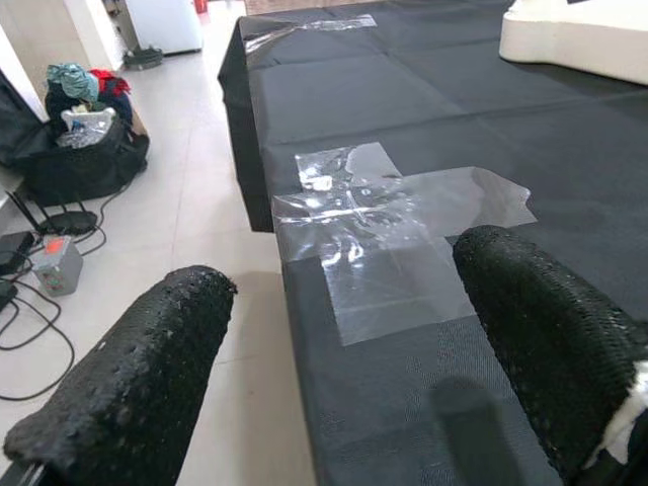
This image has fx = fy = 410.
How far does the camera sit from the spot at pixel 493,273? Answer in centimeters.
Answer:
8.6 centimeters
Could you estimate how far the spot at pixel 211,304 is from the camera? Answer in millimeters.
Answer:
90 millimeters
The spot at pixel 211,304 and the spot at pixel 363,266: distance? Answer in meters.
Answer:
0.097 meters
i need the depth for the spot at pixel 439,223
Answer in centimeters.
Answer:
19.7 centimeters
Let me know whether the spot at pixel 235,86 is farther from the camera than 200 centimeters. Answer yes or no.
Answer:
no
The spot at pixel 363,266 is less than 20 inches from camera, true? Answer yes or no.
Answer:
yes
